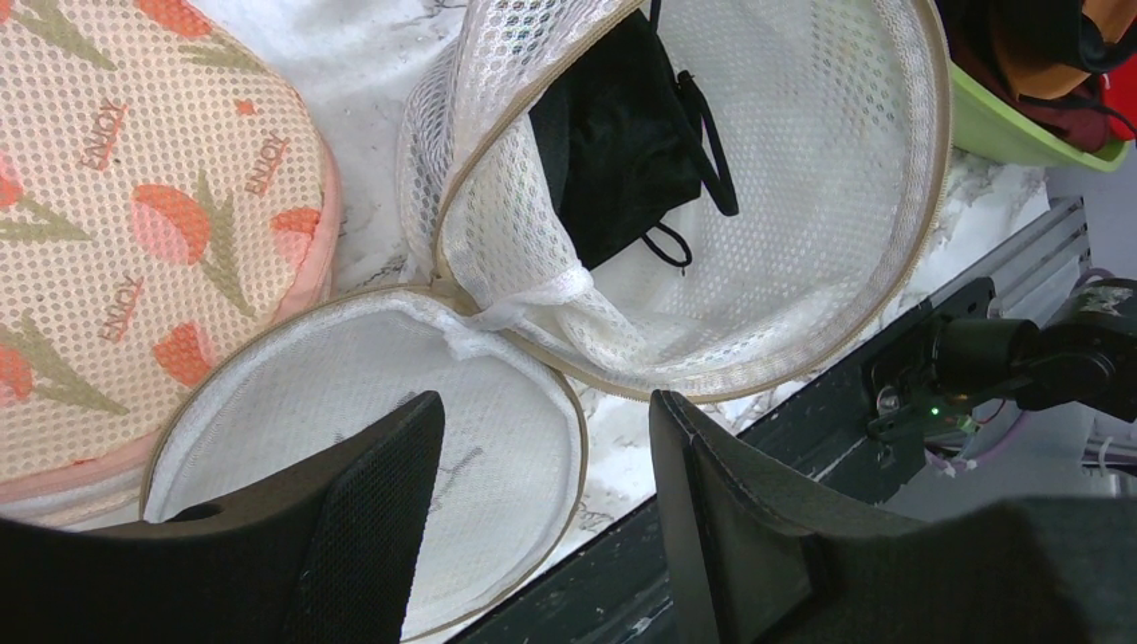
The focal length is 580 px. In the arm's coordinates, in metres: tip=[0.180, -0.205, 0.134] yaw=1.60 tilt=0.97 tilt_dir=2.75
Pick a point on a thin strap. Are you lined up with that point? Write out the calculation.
Thin strap: pixel (669, 231)
Where the gripper would land if lowered straight down: (436, 374)
Gap right in the picture: about 0.134 m
Gap up in the picture: about 0.068 m
Picture right, in the arm's axes = (cos(yaw), sin(yaw)) = (cos(1.60), sin(1.60)) = (-0.029, 1.000)
Picture up, in the arm's axes = (-sin(yaw), cos(yaw)) = (-1.000, -0.029)
Move = gap right * picture right + gap up * picture up = 0.134 * (-0.029, 1.000) + 0.068 * (-1.000, -0.029) = (-0.072, 0.132) m
New position = tip + move = (0.180, -0.205) + (-0.072, 0.132) = (0.108, -0.073) m
Distance to move = sqrt((-0.072)^2 + 0.132^2) = 0.150 m
Lined up (within 0.02 m)? 0.150 >= 0.02, so no
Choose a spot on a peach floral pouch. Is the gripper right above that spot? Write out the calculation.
Peach floral pouch: pixel (172, 191)
Where the gripper would land if lowered straight down: (436, 374)
Gap right in the picture: about -0.084 m
Gap up in the picture: about 0.063 m
Picture right, in the arm's axes = (cos(yaw), sin(yaw)) = (cos(1.60), sin(1.60)) = (-0.029, 1.000)
Picture up, in the arm's axes = (-sin(yaw), cos(yaw)) = (-1.000, -0.029)
Move = gap right * picture right + gap up * picture up = -0.084 * (-0.029, 1.000) + 0.063 * (-1.000, -0.029) = (-0.061, -0.086) m
New position = tip + move = (0.180, -0.205) + (-0.061, -0.086) = (0.119, -0.291) m
Distance to move = sqrt((-0.061)^2 + (-0.086)^2) = 0.105 m
Lined up (within 0.02 m)? 0.105 >= 0.02, so no
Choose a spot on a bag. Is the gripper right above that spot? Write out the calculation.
Bag: pixel (818, 73)
Where the gripper would land if lowered straight down: (436, 374)
Gap right in the picture: about 0.112 m
Gap up in the picture: about 0.110 m
Picture right, in the arm's axes = (cos(yaw), sin(yaw)) = (cos(1.60), sin(1.60)) = (-0.029, 1.000)
Picture up, in the arm's axes = (-sin(yaw), cos(yaw)) = (-1.000, -0.029)
Move = gap right * picture right + gap up * picture up = 0.112 * (-0.029, 1.000) + 0.110 * (-1.000, -0.029) = (-0.113, 0.109) m
New position = tip + move = (0.180, -0.205) + (-0.113, 0.109) = (0.067, -0.096) m
Distance to move = sqrt((-0.113)^2 + 0.109^2) = 0.157 m
Lined up (within 0.02 m)? 0.157 >= 0.02, so no
